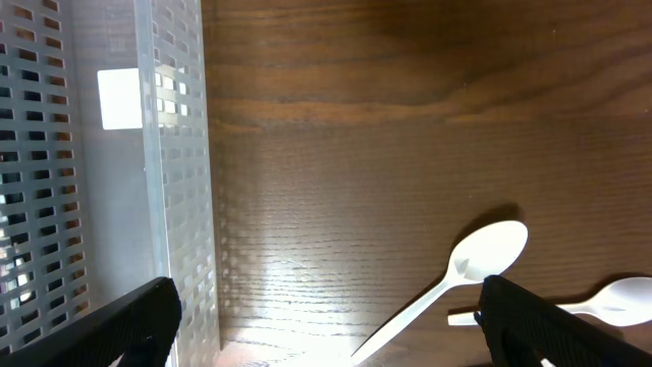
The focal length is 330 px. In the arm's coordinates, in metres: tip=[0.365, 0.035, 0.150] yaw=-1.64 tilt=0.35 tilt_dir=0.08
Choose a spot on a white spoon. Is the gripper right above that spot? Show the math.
White spoon: pixel (487, 251)
Where the gripper would land: (335, 210)
Gap right in the picture ≈ 0.112 m
Gap up in the picture ≈ -0.027 m
Picture right, in the arm's axes = (cos(yaw), sin(yaw)) = (cos(-1.64), sin(-1.64)) = (-0.069, -0.998)
Picture up, in the arm's axes = (-sin(yaw), cos(yaw)) = (0.998, -0.069)
Move = gap right * picture right + gap up * picture up = 0.112 * (-0.069, -0.998) + (-0.027) * (0.998, -0.069) = (-0.035, -0.110) m
Target = tip + move = (0.365, 0.035) + (-0.035, -0.110) = (0.330, -0.075) m
Distance to move = sqrt((-0.035)^2 + (-0.110)^2) = 0.115 m
Lined up (within 0.02 m)? 0.115 >= 0.02, so no
